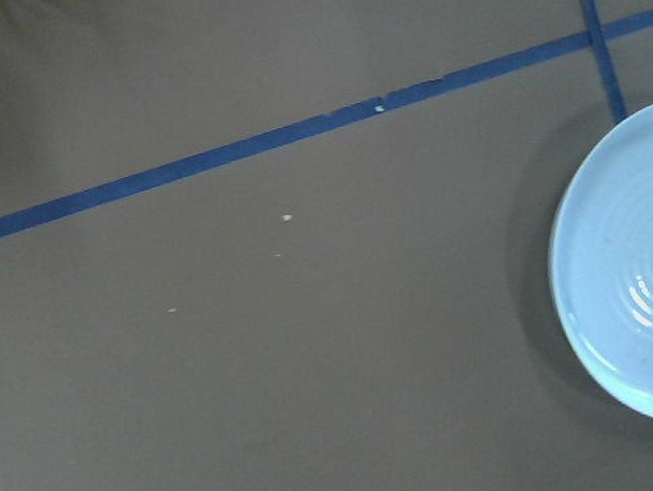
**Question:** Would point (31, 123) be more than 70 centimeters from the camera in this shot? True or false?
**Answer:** false

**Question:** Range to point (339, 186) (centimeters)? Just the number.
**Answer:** 33.8

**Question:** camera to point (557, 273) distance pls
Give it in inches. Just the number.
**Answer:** 13.8

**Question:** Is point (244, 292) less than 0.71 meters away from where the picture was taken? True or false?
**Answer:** true

